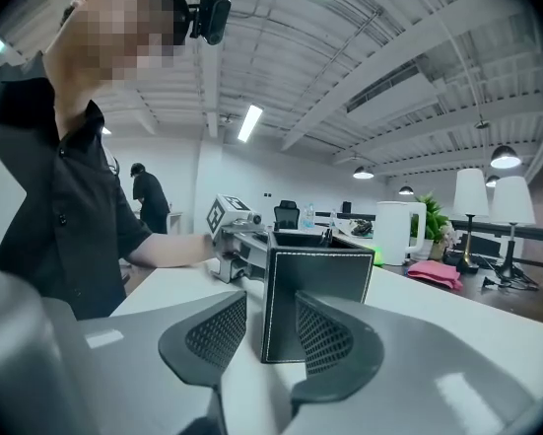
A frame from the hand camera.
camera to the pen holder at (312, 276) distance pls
Approx. 0.3 feet
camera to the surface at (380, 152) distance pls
Approx. 10.8 feet
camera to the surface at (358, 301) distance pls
Approx. 0.4 feet
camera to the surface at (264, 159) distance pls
Approx. 12.1 feet
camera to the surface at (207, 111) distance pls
Approx. 7.5 feet
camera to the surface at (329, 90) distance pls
Approx. 6.2 feet
